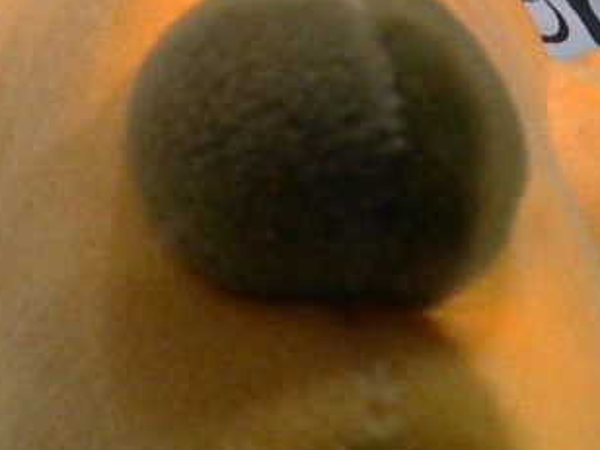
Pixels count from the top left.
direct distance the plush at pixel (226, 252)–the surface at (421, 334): 1.6 centimetres
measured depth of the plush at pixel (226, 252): 5.9 centimetres
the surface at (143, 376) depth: 5.9 centimetres
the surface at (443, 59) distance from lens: 5.9 centimetres
